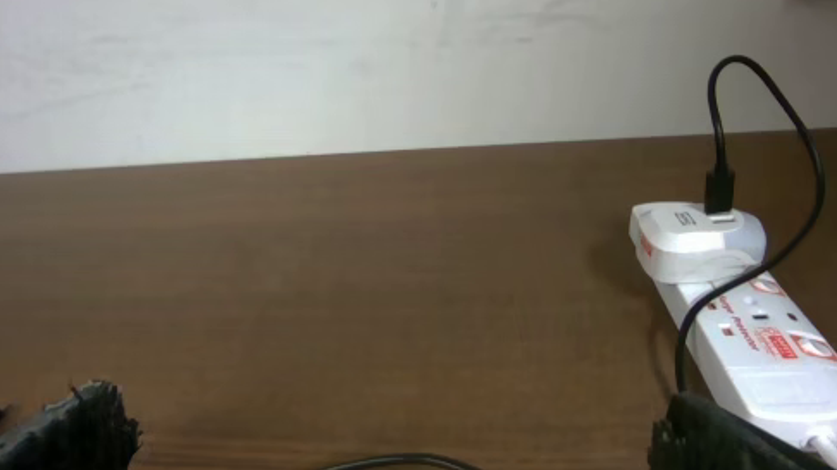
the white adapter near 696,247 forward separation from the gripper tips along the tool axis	26cm.
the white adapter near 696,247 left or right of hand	Right.
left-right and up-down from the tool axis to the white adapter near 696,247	20cm to the right, 10cm down.
